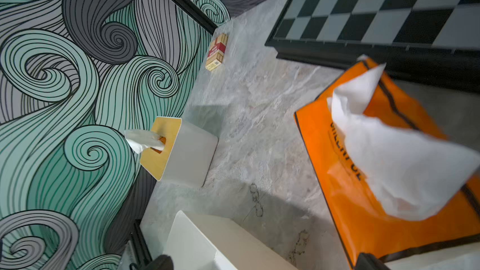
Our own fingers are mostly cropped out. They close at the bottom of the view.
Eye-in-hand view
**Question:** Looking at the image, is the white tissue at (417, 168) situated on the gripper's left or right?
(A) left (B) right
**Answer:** B

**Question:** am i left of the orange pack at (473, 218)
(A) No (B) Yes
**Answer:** B

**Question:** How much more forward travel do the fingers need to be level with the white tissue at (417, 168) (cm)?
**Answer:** 2.8 cm

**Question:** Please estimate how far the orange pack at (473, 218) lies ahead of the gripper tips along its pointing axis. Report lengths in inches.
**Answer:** 0.5 in

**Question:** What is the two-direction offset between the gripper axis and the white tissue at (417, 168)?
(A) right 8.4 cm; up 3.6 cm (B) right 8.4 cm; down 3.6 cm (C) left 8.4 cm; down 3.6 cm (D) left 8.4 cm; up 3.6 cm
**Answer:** A

